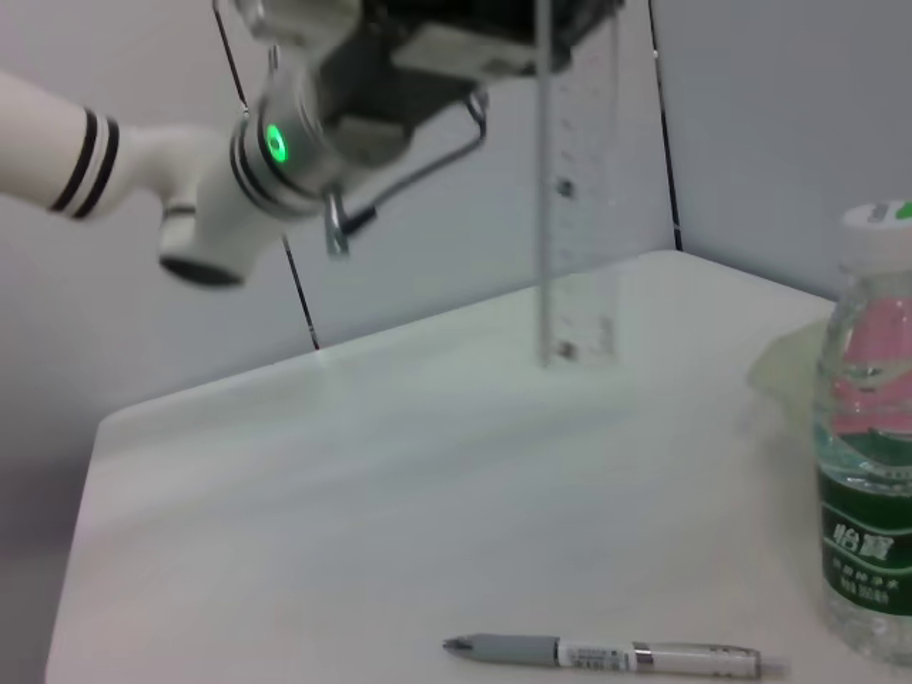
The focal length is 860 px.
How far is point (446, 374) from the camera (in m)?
0.731
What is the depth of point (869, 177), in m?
0.628
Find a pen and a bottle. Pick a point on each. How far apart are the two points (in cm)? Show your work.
Pen: pixel (543, 651), depth ≈ 38.5 cm
Bottle: pixel (862, 402), depth ≈ 31.1 cm
Offset in the image plane ≈ 15.8 cm
Depth offset = 38.5 - 31.1 = 7.4 cm
Distance = √(offset in the image plane² + depth offset²) = √(15.8² + 7.4²) = 17.4 cm
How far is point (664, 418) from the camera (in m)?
0.581
